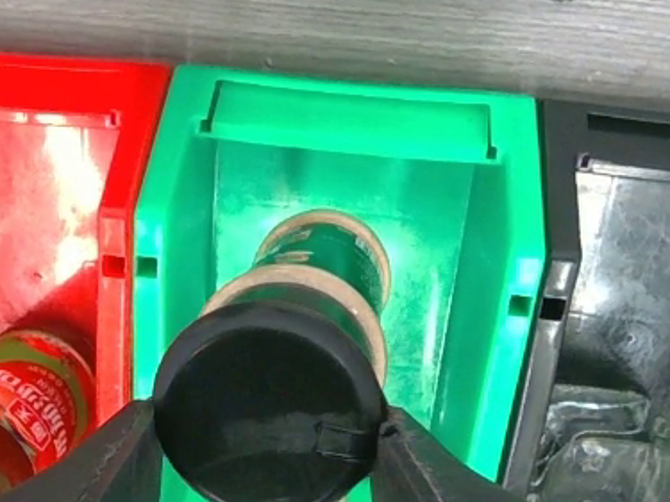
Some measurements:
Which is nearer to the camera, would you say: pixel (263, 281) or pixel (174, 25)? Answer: pixel (263, 281)
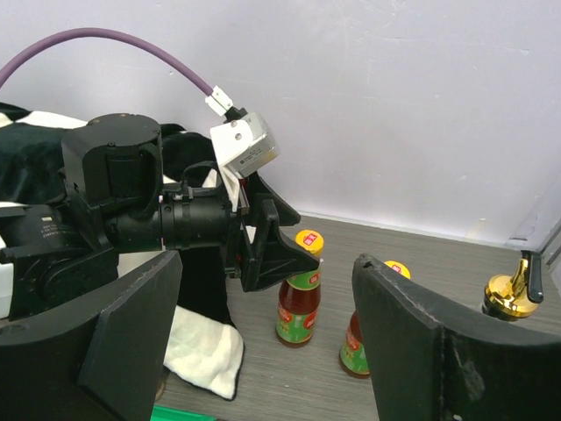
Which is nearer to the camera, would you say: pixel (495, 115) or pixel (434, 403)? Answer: pixel (434, 403)
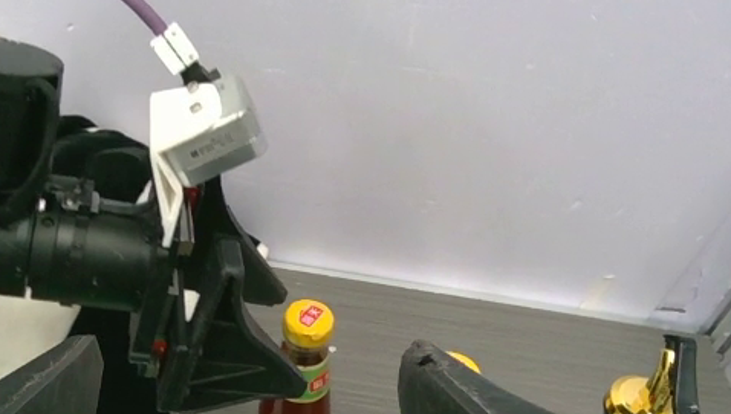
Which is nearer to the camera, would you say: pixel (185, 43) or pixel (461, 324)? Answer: pixel (185, 43)
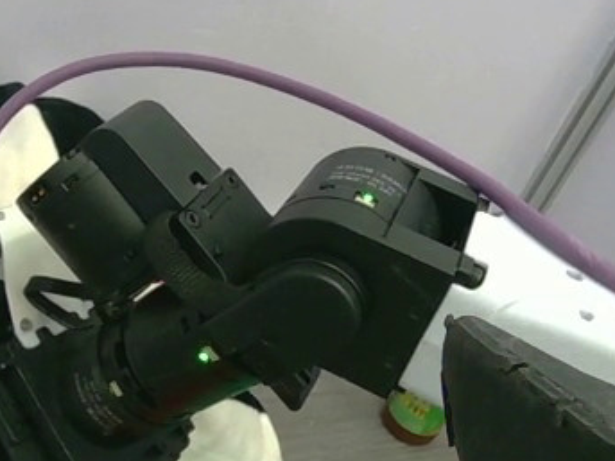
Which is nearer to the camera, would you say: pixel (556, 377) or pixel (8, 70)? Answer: pixel (556, 377)
